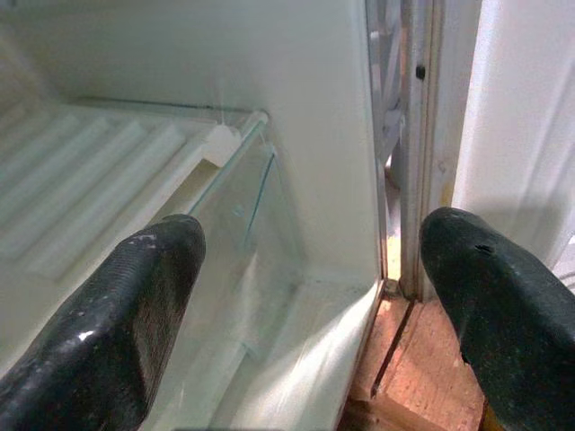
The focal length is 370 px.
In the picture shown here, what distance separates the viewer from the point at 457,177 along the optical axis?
25.9 cm

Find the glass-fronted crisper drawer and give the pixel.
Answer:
(242, 260)

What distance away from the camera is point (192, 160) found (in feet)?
0.703

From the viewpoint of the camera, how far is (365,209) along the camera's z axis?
318 millimetres

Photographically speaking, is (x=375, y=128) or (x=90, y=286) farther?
(x=375, y=128)

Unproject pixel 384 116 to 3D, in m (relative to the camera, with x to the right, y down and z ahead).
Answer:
(0.063, -0.065, 0.244)

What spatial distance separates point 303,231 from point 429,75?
196mm

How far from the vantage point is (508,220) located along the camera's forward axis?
0.823 ft

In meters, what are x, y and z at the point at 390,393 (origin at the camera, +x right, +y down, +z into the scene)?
(0.100, 0.182, 0.368)

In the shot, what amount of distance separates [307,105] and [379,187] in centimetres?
8.9

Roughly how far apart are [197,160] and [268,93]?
76mm

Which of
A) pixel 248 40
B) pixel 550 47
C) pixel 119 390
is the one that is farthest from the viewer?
pixel 248 40

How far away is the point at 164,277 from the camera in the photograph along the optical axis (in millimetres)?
72

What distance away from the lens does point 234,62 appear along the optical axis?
0.247 m

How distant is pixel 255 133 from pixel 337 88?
65 millimetres

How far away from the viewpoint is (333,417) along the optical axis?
32.1 centimetres

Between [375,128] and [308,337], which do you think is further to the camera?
[308,337]

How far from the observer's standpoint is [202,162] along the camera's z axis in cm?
23.3
